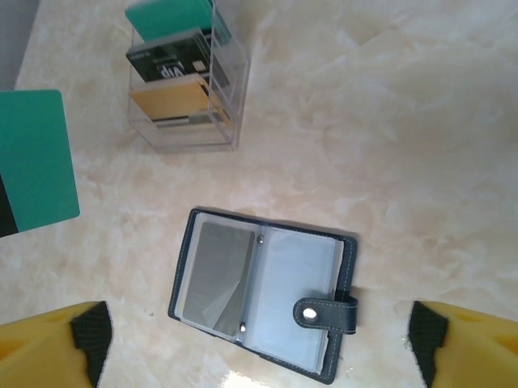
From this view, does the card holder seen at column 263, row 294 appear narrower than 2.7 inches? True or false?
False
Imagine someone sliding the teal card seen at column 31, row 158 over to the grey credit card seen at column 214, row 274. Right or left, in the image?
Right
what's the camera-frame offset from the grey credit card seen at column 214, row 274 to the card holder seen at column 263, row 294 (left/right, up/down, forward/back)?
Right by 1.6 inches, down by 0.4 inches, back by 0.8 inches
